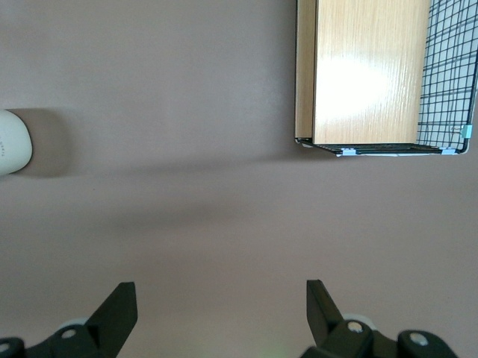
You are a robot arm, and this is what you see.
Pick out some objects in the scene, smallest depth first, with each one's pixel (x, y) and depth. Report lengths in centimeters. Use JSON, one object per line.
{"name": "black wire basket", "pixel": [448, 97], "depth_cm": 37.1}
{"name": "light wooden box", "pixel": [374, 77], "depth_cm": 41.3}
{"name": "white rounded plastic object", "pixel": [16, 145], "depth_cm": 52.9}

